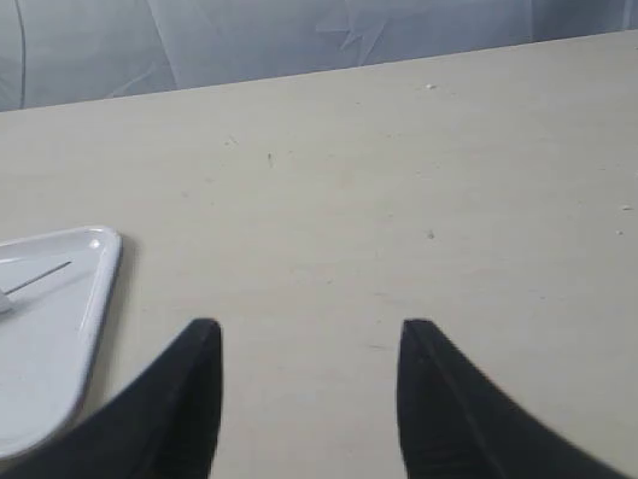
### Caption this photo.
A gripper hovers over a mostly bare beige surface with a white tray at the left edge.

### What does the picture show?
It shows two dark gripper fingers above a light beige tabletop, with part of a white tray on the left and a grayish-blue sheet-like backdrop behind.

### Depth estimate for point (157, 237), please. [centimetres] Round it.
About 47cm.

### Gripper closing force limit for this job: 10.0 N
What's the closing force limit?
The closing force limit is 10.0 N.

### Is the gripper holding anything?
No, it's empty.

### Which is nearer to the camera, would you say: point (3, 4) or the tray at (99, 284)?
The tray at (99, 284) is nearer the lens.

### Figure out whether point (531, 115) or point (386, 450) is nearer the camera.
Point (386, 450), it seems.

